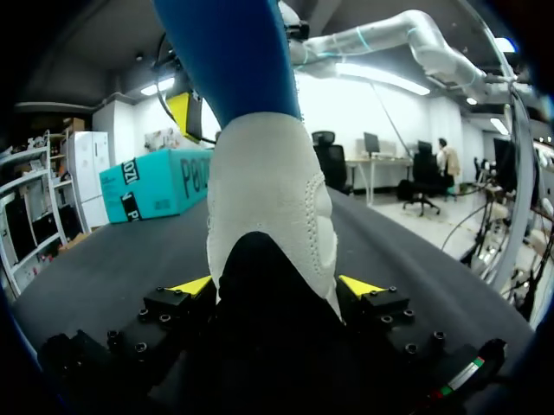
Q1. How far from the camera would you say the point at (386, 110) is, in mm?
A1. About 2897 millimeters

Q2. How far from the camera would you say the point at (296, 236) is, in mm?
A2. About 73 millimeters

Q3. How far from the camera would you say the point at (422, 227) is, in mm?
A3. About 1738 millimeters

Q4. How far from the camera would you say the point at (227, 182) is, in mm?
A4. About 73 millimeters

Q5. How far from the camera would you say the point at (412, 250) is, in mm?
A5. About 162 millimeters

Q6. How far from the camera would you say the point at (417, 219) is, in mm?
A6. About 1992 millimeters

